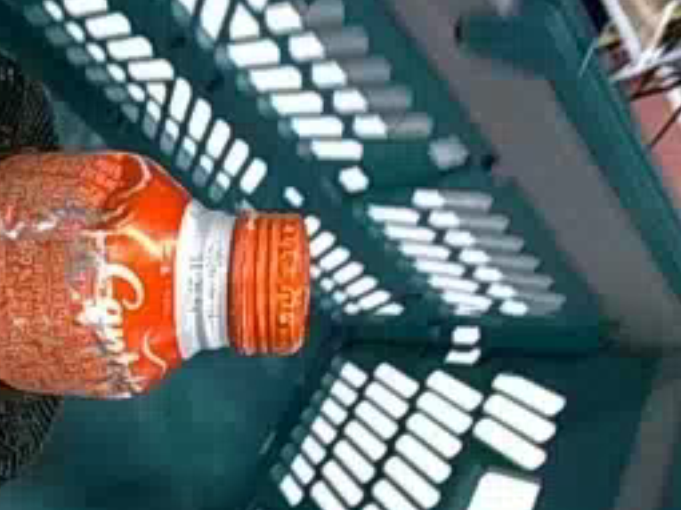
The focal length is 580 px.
- pixel x=108, y=177 distance to camera: 136 mm
- pixel x=666, y=417 z-depth: 239 mm
- line length the bottle at x=62, y=273 to pixel x=556, y=321: 229 mm
- farther target (the bottle at x=62, y=273, pixel x=105, y=97): Pixel x=105, y=97
- depth reading for pixel x=212, y=17: 227 mm
